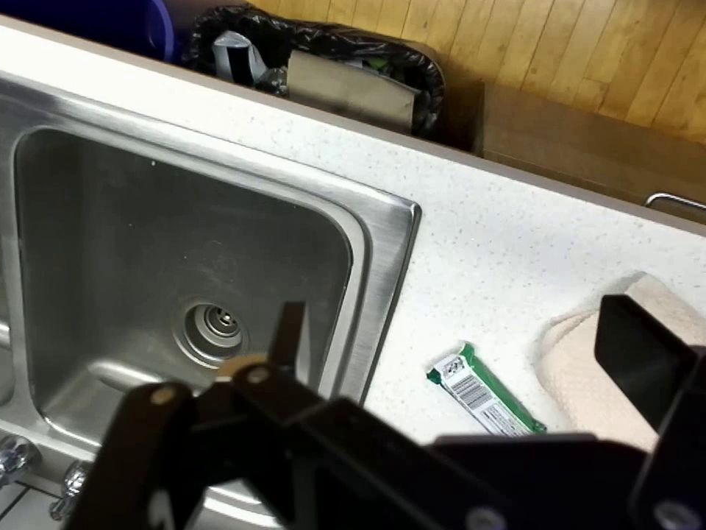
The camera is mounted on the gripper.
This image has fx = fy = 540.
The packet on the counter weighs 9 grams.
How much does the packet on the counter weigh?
9 grams
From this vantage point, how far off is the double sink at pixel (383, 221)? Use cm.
Around 45.9 cm.
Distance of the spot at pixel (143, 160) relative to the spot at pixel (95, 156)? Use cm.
About 5.0 cm, straight-line.
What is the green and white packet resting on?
The white speckled counter
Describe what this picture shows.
A dark gripper is held over a speckled white counter with a metal sink, a green and white wrapped packet and a pale cloth, while a bin with a black liner stands on the wooden floor beyond.
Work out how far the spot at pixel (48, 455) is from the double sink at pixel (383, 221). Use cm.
Somewhere around 55.3 cm.
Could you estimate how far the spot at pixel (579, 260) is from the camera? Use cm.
Depth: 44.9 cm.
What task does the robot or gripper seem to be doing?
Possibly tidying the kitchen counter
